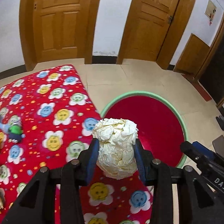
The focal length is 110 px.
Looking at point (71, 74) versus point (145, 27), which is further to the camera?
point (145, 27)

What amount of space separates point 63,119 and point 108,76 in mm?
1172

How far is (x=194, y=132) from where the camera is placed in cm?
93.8

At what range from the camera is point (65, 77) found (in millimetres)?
266

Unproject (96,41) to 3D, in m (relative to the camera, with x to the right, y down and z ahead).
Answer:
(-0.207, -0.872, 1.151)

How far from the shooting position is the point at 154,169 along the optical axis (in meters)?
0.07

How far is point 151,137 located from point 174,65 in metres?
1.90

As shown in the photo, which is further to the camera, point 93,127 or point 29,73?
point 29,73

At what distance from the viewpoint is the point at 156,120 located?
13.85 inches

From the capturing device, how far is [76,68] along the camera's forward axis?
1283 mm

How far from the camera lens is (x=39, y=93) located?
0.22 meters

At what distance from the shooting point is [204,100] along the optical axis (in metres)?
1.42

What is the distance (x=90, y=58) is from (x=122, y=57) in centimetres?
44.2

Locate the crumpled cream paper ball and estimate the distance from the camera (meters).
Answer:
(116, 148), 0.109 meters

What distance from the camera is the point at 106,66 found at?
1419 mm

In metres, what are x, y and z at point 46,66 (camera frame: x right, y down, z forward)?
(-0.930, -0.635, 1.249)

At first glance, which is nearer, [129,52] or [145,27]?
[145,27]

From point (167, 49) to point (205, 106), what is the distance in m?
1.18
